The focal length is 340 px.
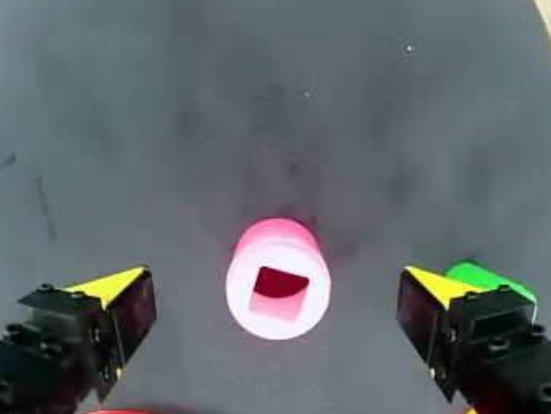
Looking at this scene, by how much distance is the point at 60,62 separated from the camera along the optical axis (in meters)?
0.154

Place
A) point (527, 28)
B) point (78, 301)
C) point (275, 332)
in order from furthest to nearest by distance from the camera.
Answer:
1. point (527, 28)
2. point (275, 332)
3. point (78, 301)

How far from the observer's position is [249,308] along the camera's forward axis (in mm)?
112

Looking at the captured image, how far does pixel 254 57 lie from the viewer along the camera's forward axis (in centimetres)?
15.1

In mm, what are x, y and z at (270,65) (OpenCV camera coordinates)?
(-3, -66, 151)

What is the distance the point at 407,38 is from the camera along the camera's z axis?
0.149m

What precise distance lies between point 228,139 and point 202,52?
0.046m

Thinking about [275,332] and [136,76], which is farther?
[136,76]

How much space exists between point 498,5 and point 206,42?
17.3 centimetres

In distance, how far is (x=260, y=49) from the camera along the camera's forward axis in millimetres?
151

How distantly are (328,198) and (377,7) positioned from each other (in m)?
0.101

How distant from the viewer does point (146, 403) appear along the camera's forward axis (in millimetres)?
164

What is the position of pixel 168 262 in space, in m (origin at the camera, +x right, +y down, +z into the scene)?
(-0.051, 0.028, 0.158)

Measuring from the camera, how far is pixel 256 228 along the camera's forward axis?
0.145 m

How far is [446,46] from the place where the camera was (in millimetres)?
148

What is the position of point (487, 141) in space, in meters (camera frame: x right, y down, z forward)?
(0.110, -0.030, 0.151)

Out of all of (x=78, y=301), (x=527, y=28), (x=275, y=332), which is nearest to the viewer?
(x=78, y=301)

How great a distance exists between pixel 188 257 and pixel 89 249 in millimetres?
55

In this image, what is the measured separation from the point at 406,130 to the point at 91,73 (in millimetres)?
165

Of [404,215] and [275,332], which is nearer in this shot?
[275,332]

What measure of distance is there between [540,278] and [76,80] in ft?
0.944

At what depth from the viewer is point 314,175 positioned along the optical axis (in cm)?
15.4

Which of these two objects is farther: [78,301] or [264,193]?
[264,193]
